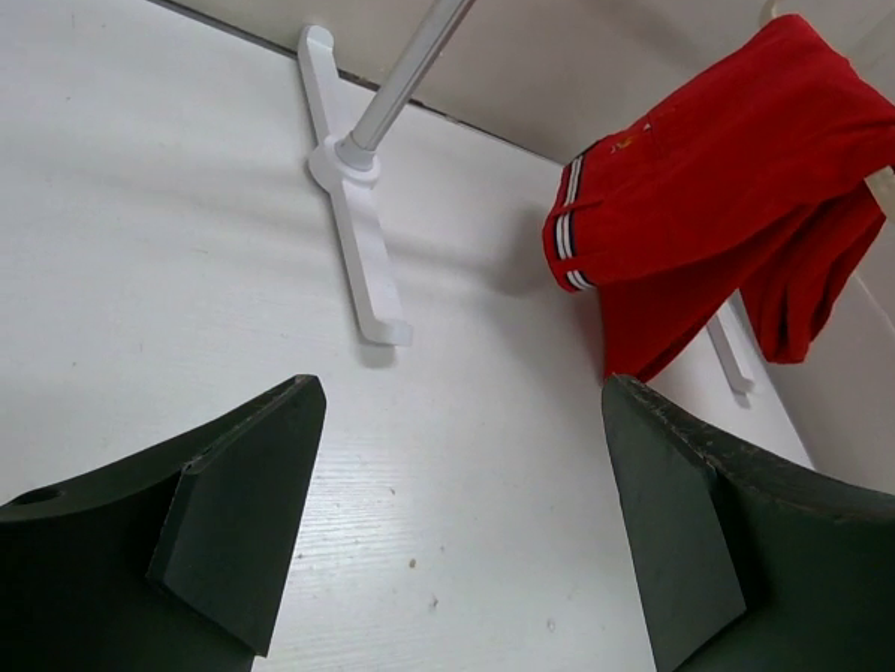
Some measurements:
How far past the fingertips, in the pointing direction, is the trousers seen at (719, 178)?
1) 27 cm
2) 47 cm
1
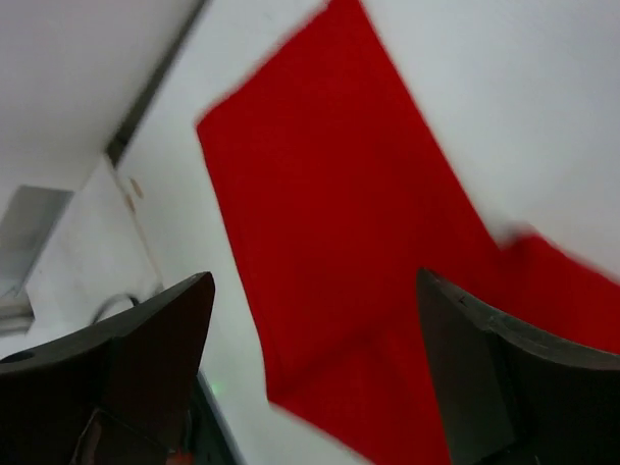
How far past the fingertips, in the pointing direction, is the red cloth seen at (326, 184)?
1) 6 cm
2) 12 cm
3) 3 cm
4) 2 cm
2
